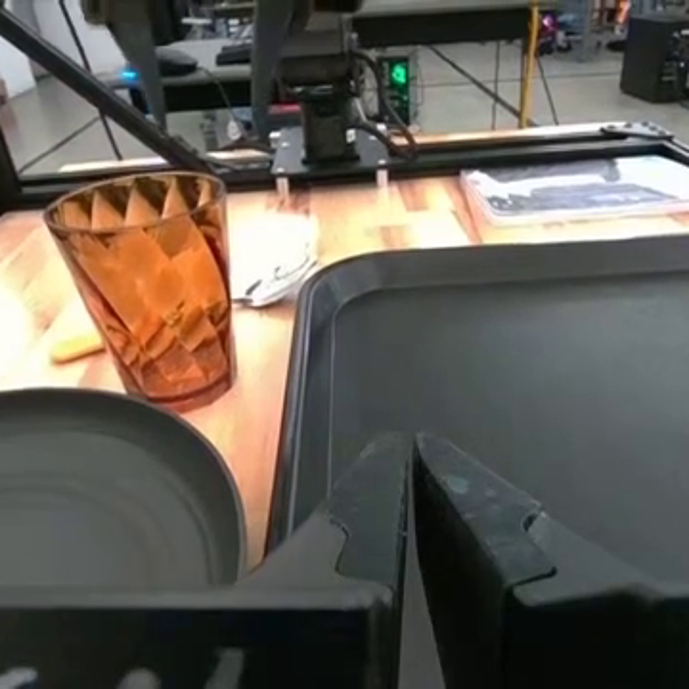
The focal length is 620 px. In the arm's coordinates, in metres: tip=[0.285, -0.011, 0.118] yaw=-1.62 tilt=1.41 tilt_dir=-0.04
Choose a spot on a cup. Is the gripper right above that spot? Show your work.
Cup: pixel (148, 288)
Where the gripper would land: below the image
Error right in the image ≈ -0.116 m
Error up in the image ≈ 0.193 m
Image right, in the arm's axes = (cos(yaw), sin(yaw)) = (cos(-1.62), sin(-1.62)) = (-0.049, -0.999)
Image up, in the arm's axes = (-sin(yaw), cos(yaw)) = (0.999, -0.049)
Move = error right × image right + error up × image up = -0.116 × (-0.049, -0.999) + 0.193 × (0.999, -0.049) = (0.198, 0.106) m
Goal = tip + move = (0.285, -0.011) + (0.198, 0.106) = (0.483, 0.095) m
Distance to move = √(0.198² + 0.106²) = 0.225 m
Lined up (within 0.02 m)? 0.225 ≥ 0.02, so no
